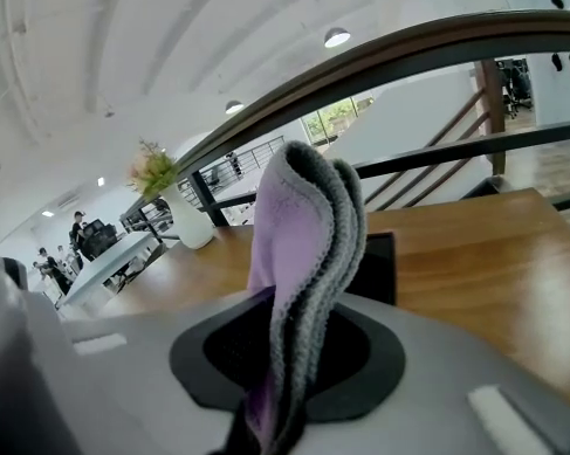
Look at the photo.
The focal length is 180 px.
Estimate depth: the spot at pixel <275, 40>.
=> 3182 mm
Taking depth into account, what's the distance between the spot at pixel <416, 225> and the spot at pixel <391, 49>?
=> 323 mm
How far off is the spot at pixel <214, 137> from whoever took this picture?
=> 499 mm
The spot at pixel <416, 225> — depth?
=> 260 mm
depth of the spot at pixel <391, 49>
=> 192 mm
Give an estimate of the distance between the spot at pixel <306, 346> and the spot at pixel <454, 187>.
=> 2001 mm
